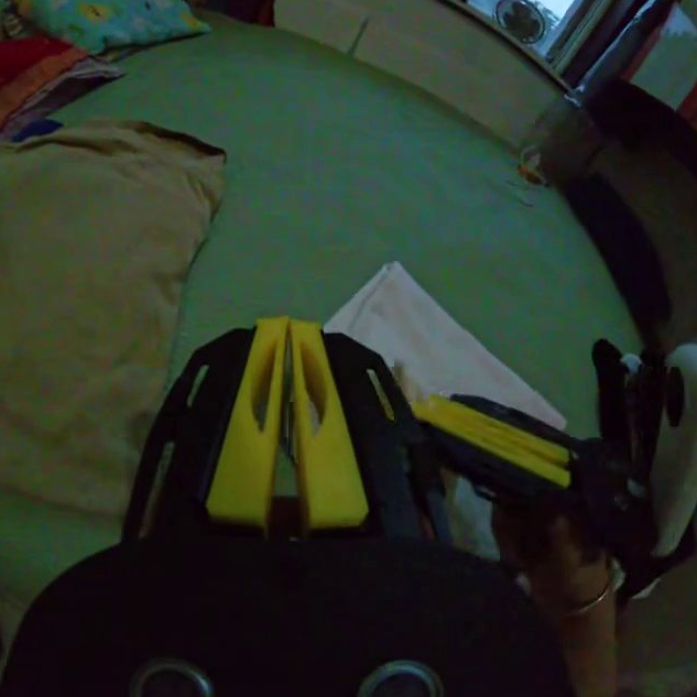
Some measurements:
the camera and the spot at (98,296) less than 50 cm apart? Yep.
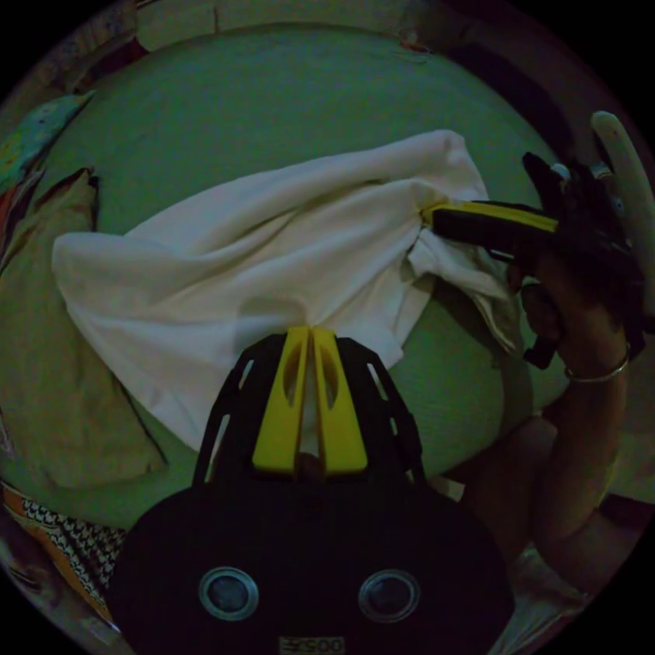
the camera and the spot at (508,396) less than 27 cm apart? Nope.
